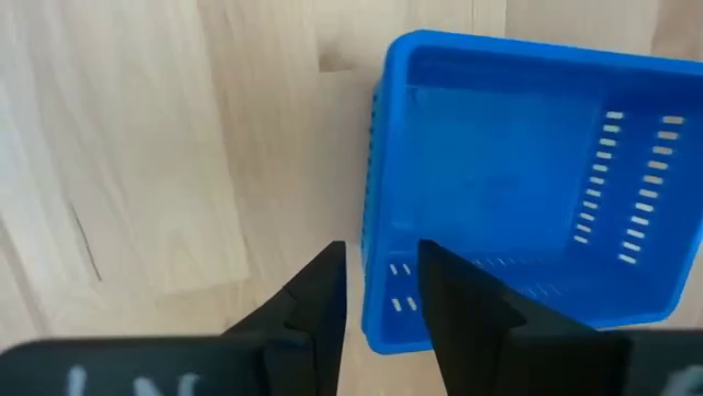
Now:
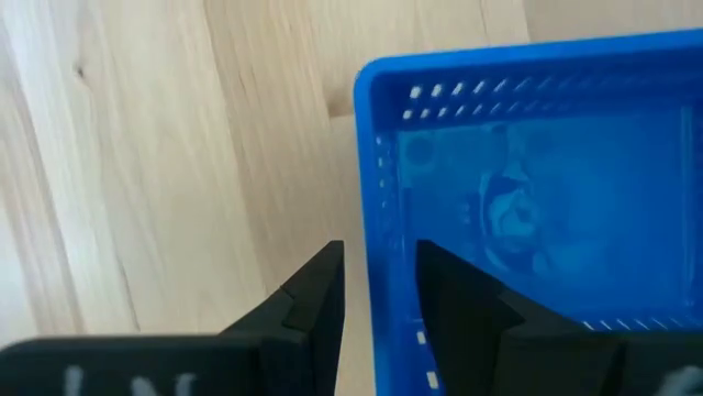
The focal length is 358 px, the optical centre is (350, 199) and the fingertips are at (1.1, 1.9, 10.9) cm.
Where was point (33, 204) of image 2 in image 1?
out of view
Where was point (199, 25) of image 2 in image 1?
out of view
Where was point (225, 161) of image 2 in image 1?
[204, 101]
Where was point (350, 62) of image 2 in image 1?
[347, 20]
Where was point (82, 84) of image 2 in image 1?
out of view
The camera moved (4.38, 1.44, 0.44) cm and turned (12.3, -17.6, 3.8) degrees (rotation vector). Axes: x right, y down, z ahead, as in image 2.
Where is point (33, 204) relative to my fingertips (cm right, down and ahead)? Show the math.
In image 1: out of view, so can't triangulate
Depth ≈ 17.2 cm
Right of the camera ≈ -15.5 cm
Down from the camera ≈ 0.2 cm
Offset = (right, down, depth) - fingertips = (-15.5, 0.2, 17.2) - (1.1, 1.9, 10.9) = (-16.6, -1.7, 6.3) cm
If I closed now, would that point be between the fingertips? no
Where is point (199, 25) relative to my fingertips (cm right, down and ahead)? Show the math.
In image 1: out of view, so can't triangulate
Depth ≈ 16.2 cm
Right of the camera = (x - centre x) × depth / focal length = (199 - 350) × 16.2 / 358 = -6.8 cm
Down from the camera = (y - centre y) × depth / focal length = (25 - 199) × 16.2 / 358 = -7.9 cm
Offset = (right, down, depth) - fingertips = (-6.8, -7.9, 16.2) - (1.1, 1.9, 10.9) = (-7.9, -9.8, 5.3) cm
If I closed now, would that point be between the fingertips? no
